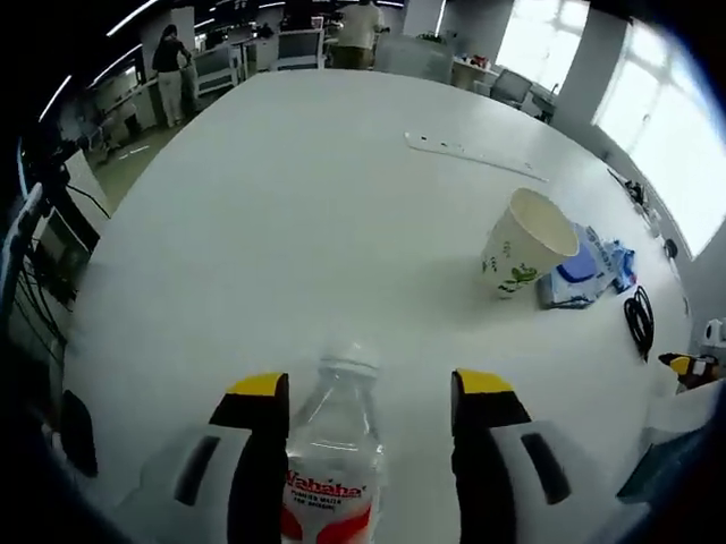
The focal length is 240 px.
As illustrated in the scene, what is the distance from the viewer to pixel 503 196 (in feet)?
0.917

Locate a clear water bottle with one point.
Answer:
(335, 453)

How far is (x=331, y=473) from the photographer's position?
108mm

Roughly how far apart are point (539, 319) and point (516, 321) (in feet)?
0.107

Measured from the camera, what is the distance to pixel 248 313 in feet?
0.523

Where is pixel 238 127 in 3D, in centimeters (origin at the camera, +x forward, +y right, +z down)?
(31.4, -22.8, -24.5)

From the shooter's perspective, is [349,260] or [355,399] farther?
[349,260]

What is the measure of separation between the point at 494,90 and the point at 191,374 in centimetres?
324.5

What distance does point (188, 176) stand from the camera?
0.237 meters

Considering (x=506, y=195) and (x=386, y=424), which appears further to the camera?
(x=506, y=195)

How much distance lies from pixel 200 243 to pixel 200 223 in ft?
0.091

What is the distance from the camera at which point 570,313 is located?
0.634 feet

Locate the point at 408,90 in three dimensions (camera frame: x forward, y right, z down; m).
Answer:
(0.510, 0.103, -0.486)

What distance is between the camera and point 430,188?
261 millimetres

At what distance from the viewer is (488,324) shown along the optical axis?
0.583 ft

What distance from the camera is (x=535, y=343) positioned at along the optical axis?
6.73 inches

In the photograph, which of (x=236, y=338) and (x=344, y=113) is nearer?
(x=236, y=338)

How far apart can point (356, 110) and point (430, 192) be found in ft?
0.833
